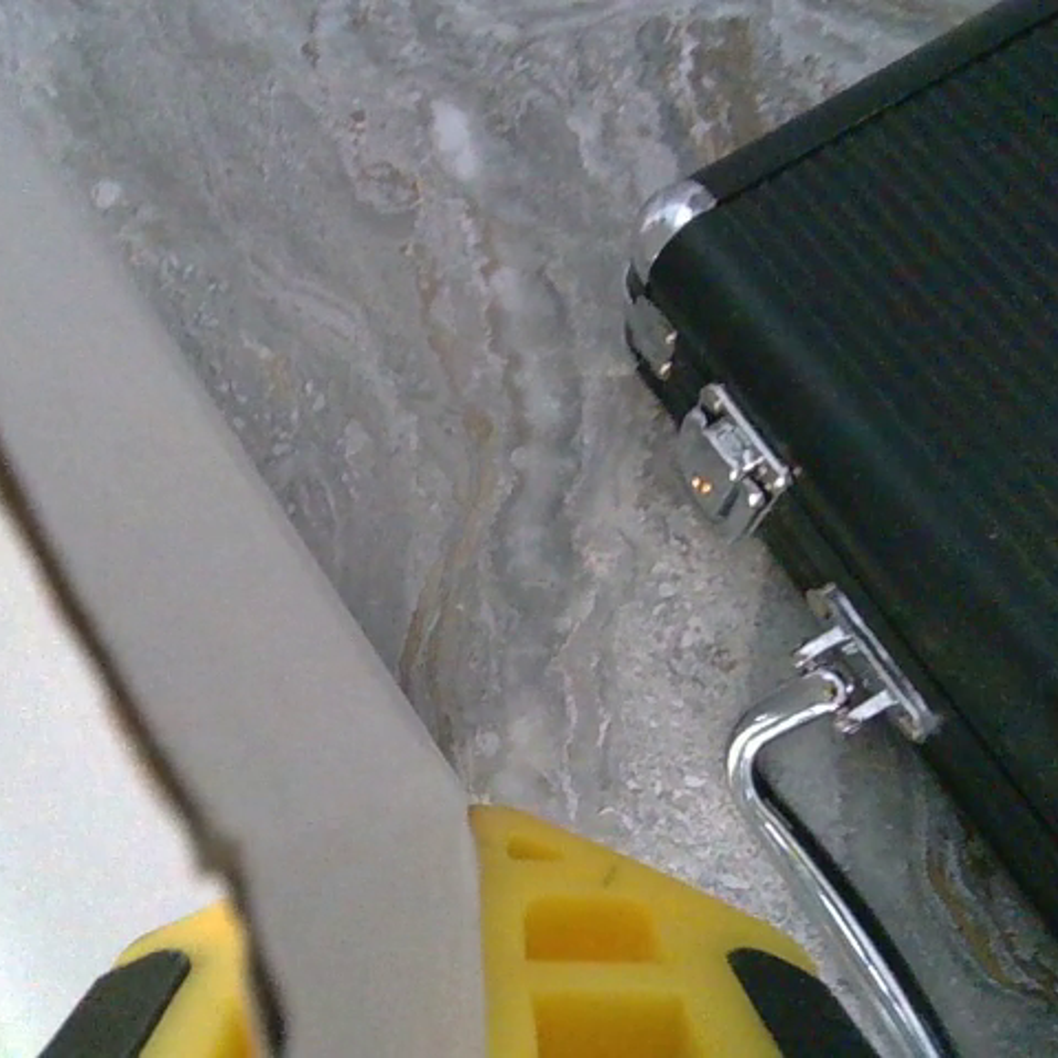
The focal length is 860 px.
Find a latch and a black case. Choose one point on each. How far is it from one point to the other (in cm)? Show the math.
Latch: at (737, 474), depth ≈ 17.4 cm
Black case: at (909, 281), depth ≈ 16.1 cm
Difference in the image plane ≈ 4.6 cm
Depth difference = 17.4 - 16.1 = 1.3 cm
Total distance = √(difference in the image plane² + depth difference²) = √(4.6² + 1.3²) = 4.8 cm
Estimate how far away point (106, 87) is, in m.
0.293
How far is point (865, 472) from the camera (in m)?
0.154
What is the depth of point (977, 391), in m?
0.153
